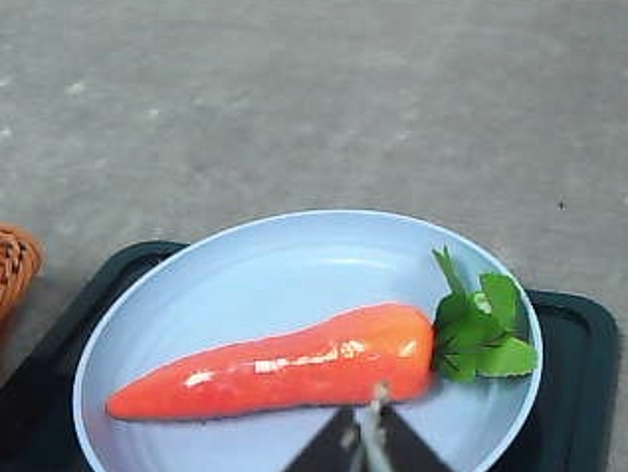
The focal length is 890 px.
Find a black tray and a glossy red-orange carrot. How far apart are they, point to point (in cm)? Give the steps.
Black tray: at (20, 447), depth ≈ 38.9 cm
Glossy red-orange carrot: at (333, 361), depth ≈ 36.4 cm
Offset in the image plane ≈ 14.2 cm
Depth offset = 38.9 − 36.4 = 2.5 cm
Total distance = √(offset in the image plane² + depth offset²) = √(14.2² + 2.5²) = 14.4 cm
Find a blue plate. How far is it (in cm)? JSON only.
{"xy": [272, 276], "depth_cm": 44.7}
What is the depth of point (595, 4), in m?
0.704
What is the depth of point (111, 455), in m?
0.359
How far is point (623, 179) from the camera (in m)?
0.514
